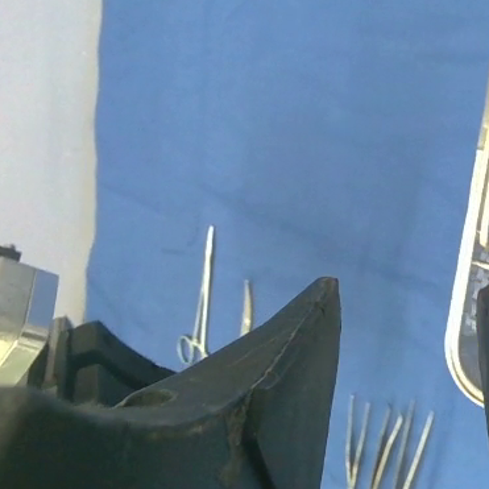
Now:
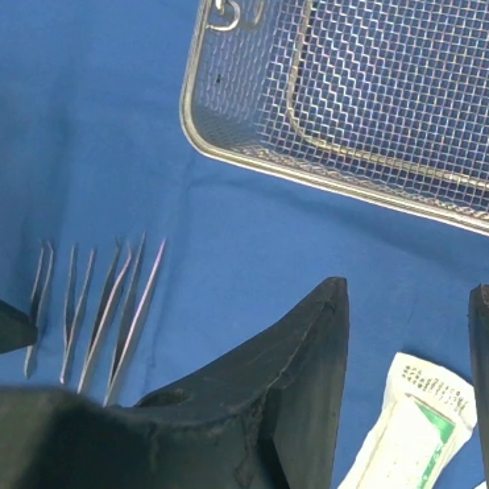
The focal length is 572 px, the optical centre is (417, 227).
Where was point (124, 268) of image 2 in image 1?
[396, 427]
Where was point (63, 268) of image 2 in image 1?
[345, 412]
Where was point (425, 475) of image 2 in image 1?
out of view
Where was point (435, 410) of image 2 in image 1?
out of view
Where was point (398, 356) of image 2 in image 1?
out of view
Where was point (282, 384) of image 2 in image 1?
on the gripper
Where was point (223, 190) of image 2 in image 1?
hidden
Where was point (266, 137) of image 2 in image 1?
out of view
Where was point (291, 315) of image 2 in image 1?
on the gripper
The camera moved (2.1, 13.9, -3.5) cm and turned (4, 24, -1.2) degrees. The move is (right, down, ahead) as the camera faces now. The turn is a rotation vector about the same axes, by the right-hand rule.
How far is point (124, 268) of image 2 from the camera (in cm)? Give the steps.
In image 1: (396, 427)
Lens distortion: small
Without the rotation = (396, 427) rotated by (-4, -24, 1.2) degrees = (126, 497)
Disparity in y = 497 - 268 = 229 px
Pixels from centre = 497 - 227 = 270 px
Depth = (focal length · move down - pixels from centre · move ahead) / disparity = (572 · 13.9 - 270 · (-3.5)) / 229 = (7950.8 - (-945)) / 229 = 8895.8 / 229 = 38.8 cm
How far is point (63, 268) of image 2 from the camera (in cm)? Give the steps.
In image 1: (345, 412)
Lens distortion: small
Without the rotation = (345, 412) rotated by (-4, -24, 1.2) degrees = (59, 488)
Disparity in y = 488 - 268 = 220 px
Pixels from centre = 488 - 227 = 261 px
Depth = (focal length · move down - pixels from centre · move ahead) / disparity = (572 · 13.9 - 261 · (-3.5)) / 220 = (7950.8 - (-913.5)) / 220 = 8864.3 / 220 = 40.3 cm
